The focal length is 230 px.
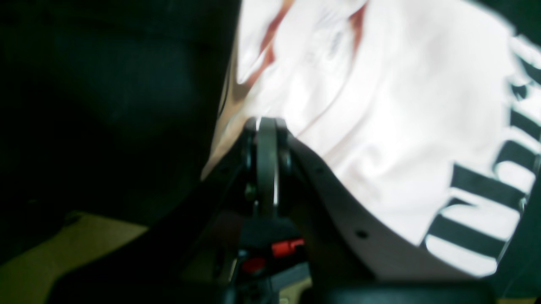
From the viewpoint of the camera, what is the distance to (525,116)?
199 mm

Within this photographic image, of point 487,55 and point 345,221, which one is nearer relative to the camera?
point 345,221

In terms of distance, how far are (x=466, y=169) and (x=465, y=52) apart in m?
0.10

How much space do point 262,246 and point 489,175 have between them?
0.696 feet

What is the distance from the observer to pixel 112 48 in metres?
0.19

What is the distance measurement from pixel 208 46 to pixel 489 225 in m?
0.29

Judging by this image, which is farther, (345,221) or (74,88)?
(74,88)

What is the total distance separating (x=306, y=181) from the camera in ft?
0.26

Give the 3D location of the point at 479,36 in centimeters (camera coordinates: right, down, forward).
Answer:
(17.2, -9.6, 18.9)

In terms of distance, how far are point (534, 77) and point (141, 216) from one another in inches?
14.35

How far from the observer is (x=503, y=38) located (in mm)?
190

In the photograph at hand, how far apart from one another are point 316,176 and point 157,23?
0.609ft

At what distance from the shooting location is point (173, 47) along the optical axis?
7.33 inches

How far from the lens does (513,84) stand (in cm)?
19.5

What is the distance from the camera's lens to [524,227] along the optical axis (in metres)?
0.21

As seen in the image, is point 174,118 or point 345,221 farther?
point 174,118

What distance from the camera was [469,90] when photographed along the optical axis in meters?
0.19

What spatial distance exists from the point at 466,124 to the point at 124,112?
0.29m

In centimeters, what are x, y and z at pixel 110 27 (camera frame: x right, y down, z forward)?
(-12.8, -10.0, 18.3)

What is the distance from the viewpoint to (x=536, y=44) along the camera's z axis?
0.629ft

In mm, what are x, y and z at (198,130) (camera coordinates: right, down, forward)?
(-62, -18, 197)
